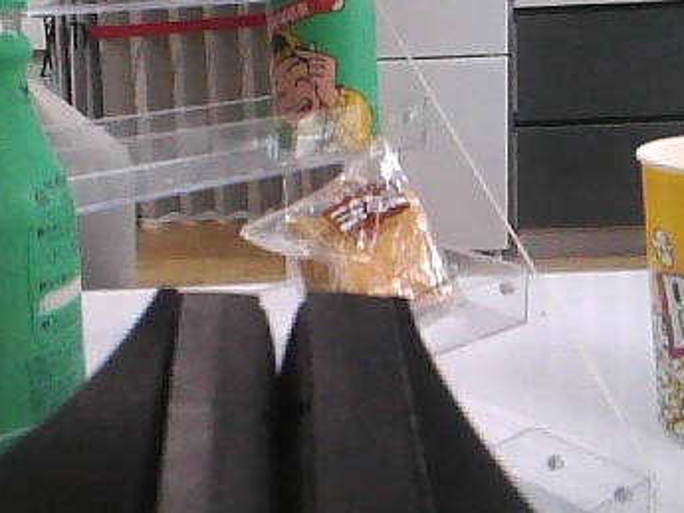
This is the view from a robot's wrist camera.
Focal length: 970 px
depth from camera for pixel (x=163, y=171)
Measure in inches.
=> That's 19.1 in.
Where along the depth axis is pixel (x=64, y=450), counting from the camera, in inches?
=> It's roughly 3.2 in from the lens.
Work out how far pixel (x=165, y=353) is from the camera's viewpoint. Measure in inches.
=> I'd estimate 3.9 in.
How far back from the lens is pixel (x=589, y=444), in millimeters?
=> Depth: 643 mm.
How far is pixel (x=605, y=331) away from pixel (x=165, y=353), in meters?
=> It's about 0.758 m.
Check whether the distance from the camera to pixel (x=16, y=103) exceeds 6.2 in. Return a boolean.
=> True
